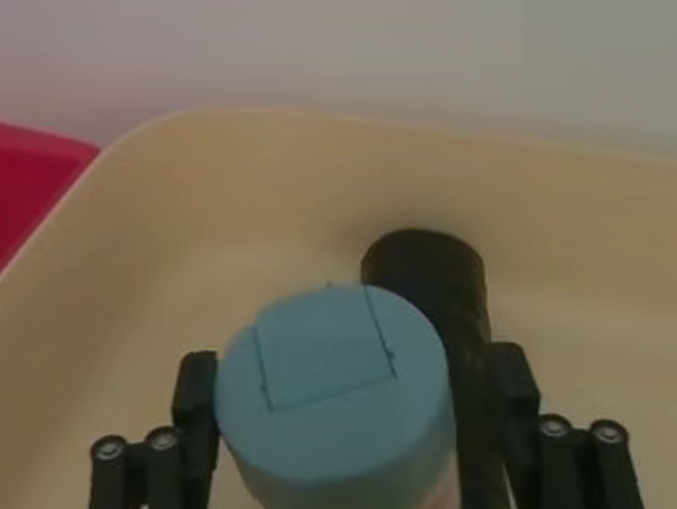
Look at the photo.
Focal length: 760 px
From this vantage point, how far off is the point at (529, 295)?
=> Close to 330mm.
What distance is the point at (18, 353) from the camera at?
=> I'd estimate 247mm.
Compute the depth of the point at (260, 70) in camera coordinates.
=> Maybe 343mm.
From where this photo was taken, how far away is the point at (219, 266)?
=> Somewhere near 342mm.
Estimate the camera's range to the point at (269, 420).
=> The point at (269, 420) sits about 157mm away.
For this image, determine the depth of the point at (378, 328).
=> About 167mm from the camera.
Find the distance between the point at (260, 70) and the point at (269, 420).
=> Roughly 222mm.
